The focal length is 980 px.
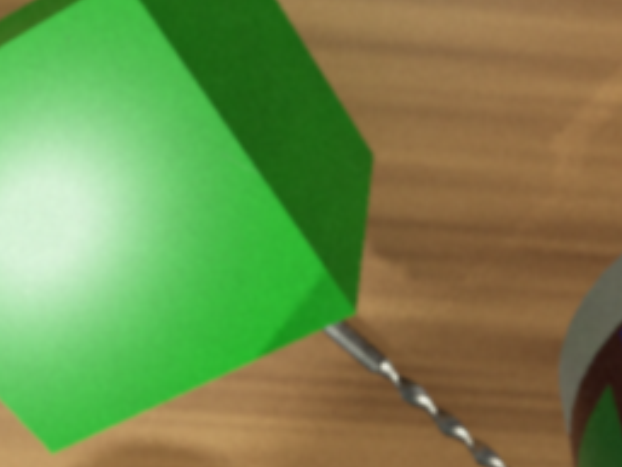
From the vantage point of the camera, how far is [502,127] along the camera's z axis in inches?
5.63

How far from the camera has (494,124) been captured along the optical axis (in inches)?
5.63

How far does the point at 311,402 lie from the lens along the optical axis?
172 millimetres

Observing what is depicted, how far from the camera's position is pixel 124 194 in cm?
10.6
